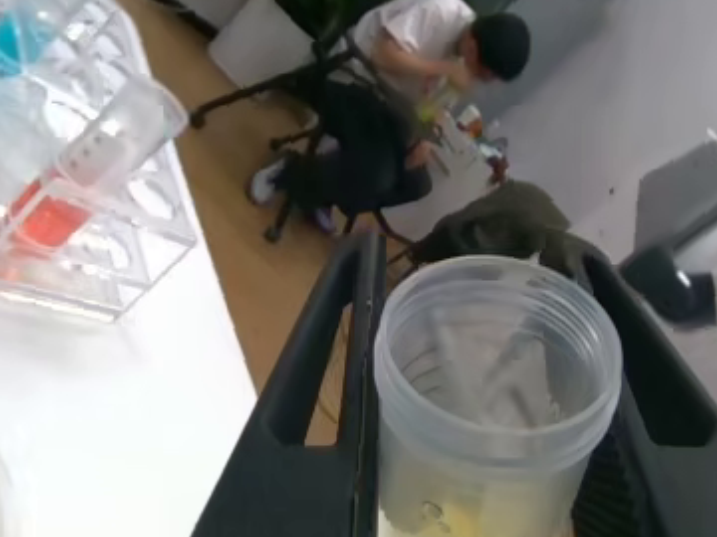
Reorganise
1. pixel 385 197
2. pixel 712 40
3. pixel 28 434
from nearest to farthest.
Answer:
pixel 28 434 < pixel 385 197 < pixel 712 40

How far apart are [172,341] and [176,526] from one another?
0.12 meters

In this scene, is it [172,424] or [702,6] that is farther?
[702,6]

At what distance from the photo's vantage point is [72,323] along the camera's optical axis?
0.35 metres

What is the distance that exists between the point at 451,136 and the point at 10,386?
3.00 metres

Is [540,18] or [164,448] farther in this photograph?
[540,18]

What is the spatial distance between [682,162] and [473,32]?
0.76m

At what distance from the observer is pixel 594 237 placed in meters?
1.86

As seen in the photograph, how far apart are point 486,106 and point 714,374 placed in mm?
1911

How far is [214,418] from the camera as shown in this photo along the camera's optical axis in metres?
0.38

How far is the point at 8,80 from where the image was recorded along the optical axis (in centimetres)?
41.6

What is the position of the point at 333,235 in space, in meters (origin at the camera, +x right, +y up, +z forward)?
(-0.099, 0.139, 2.785)

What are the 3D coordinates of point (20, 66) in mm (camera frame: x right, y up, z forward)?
(-204, 123, 412)

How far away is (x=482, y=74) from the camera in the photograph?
2.10 metres

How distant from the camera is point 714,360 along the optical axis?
9.016 ft

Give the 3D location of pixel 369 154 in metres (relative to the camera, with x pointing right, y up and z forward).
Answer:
(0.042, 0.387, 2.203)

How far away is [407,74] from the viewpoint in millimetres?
2110

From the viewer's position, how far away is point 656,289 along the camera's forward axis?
1736mm

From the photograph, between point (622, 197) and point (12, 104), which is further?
point (622, 197)

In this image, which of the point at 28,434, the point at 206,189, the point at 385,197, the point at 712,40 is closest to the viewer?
the point at 28,434

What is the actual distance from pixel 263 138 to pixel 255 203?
614 mm

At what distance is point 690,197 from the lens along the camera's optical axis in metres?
1.74

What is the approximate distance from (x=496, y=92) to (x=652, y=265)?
86.43 inches
